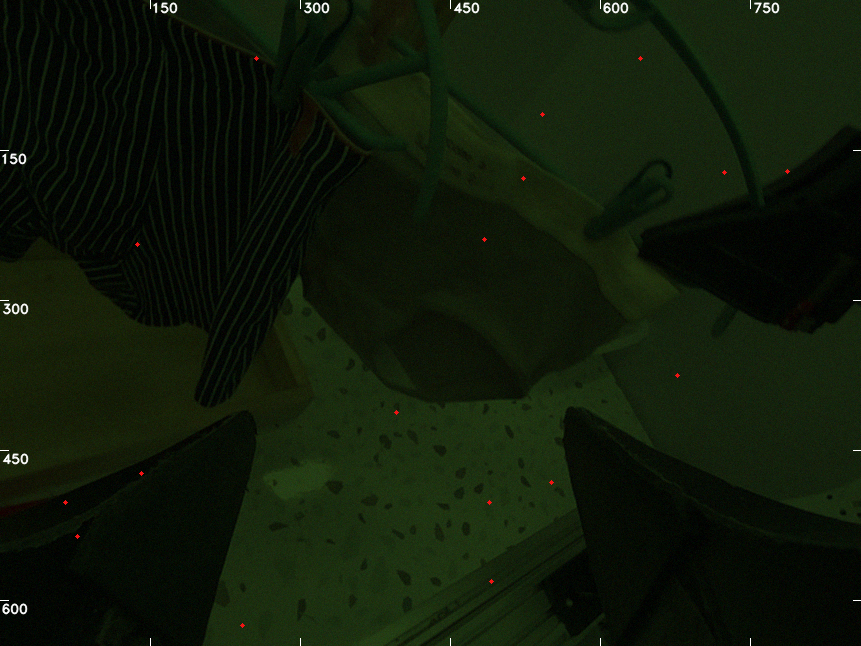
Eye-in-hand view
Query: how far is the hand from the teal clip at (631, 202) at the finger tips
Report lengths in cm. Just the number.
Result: 21
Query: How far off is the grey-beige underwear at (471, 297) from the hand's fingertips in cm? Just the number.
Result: 22
